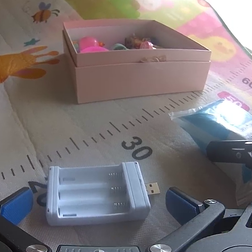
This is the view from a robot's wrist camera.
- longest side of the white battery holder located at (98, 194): 7.1 cm
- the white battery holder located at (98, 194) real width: 4.3 cm
